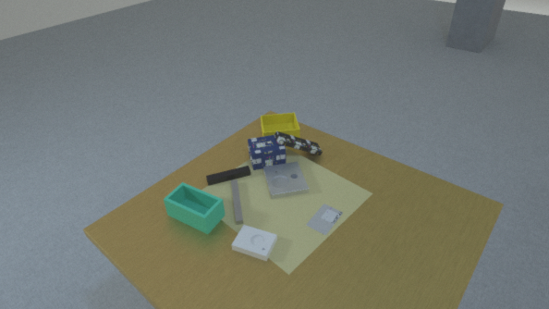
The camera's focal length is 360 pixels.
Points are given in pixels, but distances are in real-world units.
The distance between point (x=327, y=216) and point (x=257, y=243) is 189 mm.
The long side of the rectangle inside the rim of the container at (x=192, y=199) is 113 mm.
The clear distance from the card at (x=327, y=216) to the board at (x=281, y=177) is 54 mm.
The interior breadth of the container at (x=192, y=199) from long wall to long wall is 53 mm.
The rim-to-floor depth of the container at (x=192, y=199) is 47 mm.
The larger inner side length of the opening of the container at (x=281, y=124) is 109 mm.
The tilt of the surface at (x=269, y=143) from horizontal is 0 deg.
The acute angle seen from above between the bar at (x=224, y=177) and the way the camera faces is 72 deg.
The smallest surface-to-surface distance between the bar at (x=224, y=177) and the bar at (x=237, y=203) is 15 mm.
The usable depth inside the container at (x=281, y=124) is 37 mm.
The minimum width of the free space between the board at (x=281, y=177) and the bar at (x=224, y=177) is 37 mm.
